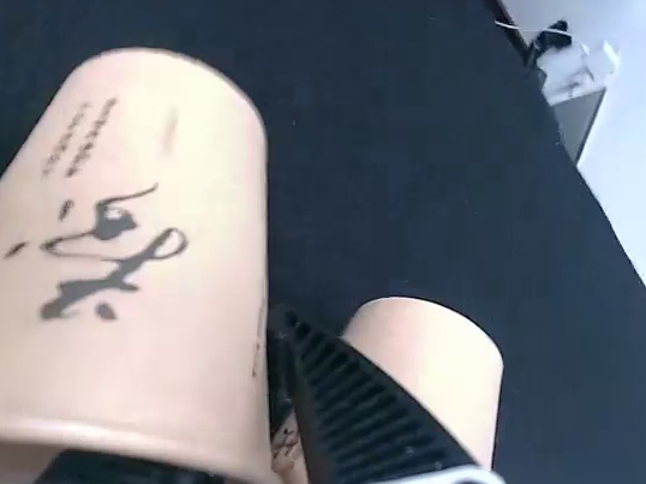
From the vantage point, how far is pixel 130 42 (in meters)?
0.171

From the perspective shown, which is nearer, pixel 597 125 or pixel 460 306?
pixel 460 306

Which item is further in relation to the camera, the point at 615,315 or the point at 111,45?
the point at 615,315

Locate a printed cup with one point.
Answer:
[108,270]

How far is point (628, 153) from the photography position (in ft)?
3.238

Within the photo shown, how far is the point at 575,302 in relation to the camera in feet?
0.959

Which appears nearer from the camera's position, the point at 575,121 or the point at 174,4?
the point at 174,4

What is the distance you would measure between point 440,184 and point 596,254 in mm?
131

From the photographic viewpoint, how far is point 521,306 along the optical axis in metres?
0.264

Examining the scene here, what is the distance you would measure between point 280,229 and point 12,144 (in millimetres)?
84

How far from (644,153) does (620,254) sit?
2.477 feet

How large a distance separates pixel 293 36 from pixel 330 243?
80mm

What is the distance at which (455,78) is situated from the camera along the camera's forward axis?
0.857 ft

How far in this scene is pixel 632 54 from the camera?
3.948ft

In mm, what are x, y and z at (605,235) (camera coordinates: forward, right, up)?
(320, 166, 3)

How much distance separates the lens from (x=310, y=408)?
101 mm

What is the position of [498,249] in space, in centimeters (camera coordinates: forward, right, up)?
(25.9, 8.4, -0.3)

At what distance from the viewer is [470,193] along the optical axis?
0.828ft
